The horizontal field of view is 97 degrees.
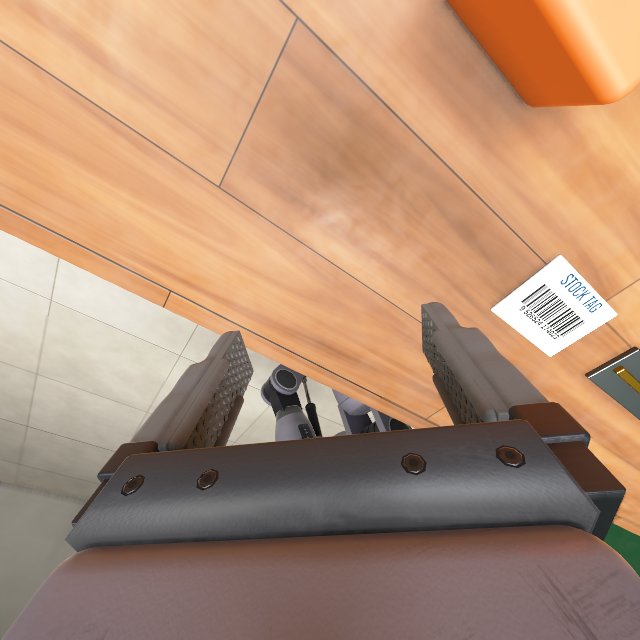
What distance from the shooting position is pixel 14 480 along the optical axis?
2294mm

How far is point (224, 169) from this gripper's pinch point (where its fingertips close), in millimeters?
209

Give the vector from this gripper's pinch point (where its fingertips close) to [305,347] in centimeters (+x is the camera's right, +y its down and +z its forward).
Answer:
(-2.6, 2.7, 23.9)

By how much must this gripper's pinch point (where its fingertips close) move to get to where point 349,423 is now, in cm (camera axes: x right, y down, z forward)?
(6.7, 24.5, 54.6)

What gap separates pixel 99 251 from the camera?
1.011ft

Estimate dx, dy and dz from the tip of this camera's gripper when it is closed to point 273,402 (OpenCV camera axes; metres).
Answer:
(-0.164, 0.270, 0.810)

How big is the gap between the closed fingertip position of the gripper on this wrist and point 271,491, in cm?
10.1

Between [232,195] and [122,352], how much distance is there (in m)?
1.57

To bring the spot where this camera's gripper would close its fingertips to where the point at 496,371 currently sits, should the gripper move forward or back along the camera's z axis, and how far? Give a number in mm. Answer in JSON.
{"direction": "back", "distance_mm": 66}

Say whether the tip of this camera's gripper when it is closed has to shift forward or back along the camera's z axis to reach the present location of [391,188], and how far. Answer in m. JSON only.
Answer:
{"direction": "forward", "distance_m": 0.120}

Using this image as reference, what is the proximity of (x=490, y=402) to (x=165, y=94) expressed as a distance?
0.31 m

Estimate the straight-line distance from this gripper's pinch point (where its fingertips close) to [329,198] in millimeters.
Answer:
181

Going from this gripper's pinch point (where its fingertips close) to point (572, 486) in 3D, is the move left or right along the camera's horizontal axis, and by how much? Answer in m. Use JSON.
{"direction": "right", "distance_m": 0.036}

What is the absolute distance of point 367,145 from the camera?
0.828 feet

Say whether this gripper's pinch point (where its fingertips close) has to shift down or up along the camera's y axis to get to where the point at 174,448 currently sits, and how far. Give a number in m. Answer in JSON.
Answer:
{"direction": "down", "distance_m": 0.029}

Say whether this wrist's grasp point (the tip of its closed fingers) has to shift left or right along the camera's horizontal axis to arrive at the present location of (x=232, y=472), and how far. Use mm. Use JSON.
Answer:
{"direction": "left", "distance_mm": 25}

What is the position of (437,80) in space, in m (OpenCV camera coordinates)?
(0.094, -0.192, 0.227)

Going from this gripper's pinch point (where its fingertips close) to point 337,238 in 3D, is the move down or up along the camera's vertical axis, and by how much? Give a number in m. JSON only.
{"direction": "up", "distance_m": 0.098}

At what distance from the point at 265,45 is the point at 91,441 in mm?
2575

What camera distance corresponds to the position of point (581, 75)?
164mm
